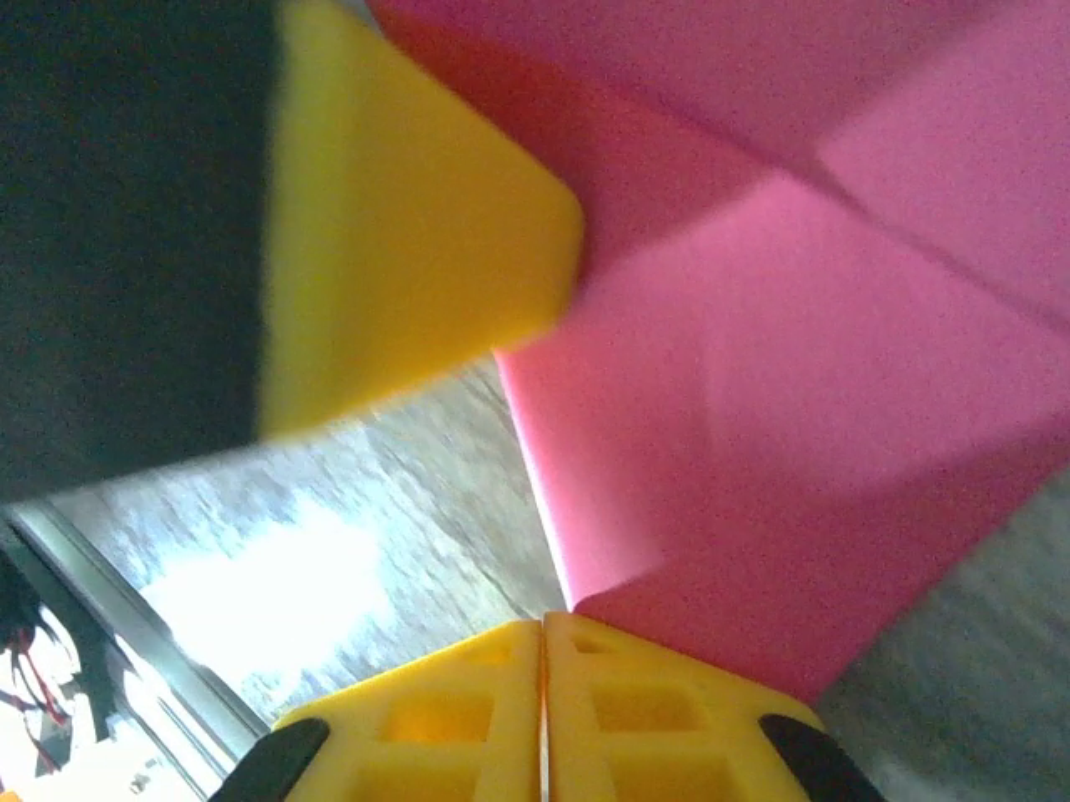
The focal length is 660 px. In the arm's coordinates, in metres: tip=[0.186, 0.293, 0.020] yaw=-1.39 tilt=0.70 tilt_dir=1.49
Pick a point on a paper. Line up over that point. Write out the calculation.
Paper: pixel (803, 451)
Going straight down, the gripper lands at: (572, 625)
Error right in the picture ≈ 0.031 m
Error up in the picture ≈ 0.036 m
Picture right, in the arm's axes = (cos(yaw), sin(yaw)) = (cos(-1.39), sin(-1.39)) = (0.180, -0.984)
Picture up, in the arm's axes = (-sin(yaw), cos(yaw)) = (0.984, 0.180)
Move = error right × picture right + error up × picture up = 0.031 × (0.180, -0.984) + 0.036 × (0.984, 0.180) = (0.041, -0.024) m
New position = tip + move = (0.186, 0.293) + (0.041, -0.024) = (0.227, 0.269) m
Distance to move = √(0.041² + (-0.024)²) = 0.048 m
Lined up before the move (within 0.02 m)? 0.048 ≥ 0.02, so no
